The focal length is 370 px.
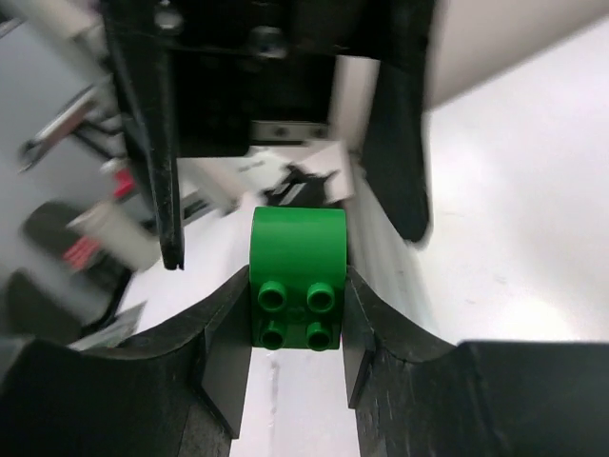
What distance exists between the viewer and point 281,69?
0.569 feet

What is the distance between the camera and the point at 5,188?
91.08 inches

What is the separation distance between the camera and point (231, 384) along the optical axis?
3.90 inches

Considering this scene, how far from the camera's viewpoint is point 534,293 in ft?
1.229

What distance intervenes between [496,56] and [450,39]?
0.095 meters

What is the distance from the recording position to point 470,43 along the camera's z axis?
666mm

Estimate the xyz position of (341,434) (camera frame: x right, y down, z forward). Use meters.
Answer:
(0.029, 0.217, 0.385)

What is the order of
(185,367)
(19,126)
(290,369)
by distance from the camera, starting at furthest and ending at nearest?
(19,126) > (290,369) > (185,367)

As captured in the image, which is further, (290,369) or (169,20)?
(290,369)

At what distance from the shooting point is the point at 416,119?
147 mm

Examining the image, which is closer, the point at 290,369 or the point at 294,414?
the point at 294,414

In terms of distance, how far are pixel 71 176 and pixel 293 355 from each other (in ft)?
8.848

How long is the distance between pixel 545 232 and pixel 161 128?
42.2 centimetres

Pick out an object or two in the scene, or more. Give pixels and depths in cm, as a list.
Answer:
- green lego [297,276]: 12.6 cm

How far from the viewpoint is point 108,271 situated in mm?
2663

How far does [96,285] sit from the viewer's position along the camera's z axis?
2633mm

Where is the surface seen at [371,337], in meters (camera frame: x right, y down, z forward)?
(0.013, 0.024, 0.080)

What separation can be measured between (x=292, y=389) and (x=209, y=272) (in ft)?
1.166
